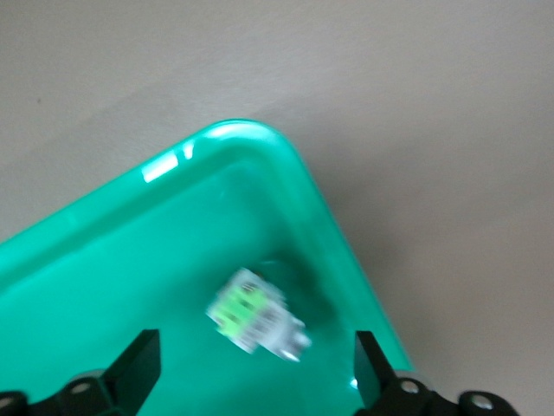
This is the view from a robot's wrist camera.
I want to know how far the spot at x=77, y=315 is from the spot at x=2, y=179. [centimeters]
9.9 cm

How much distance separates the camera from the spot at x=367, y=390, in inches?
5.0 in

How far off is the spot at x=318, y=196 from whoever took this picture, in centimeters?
19.6 cm

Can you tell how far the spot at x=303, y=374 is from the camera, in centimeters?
25.0 cm

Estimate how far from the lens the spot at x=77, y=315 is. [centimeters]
22.7 cm

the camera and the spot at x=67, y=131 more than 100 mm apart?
Yes

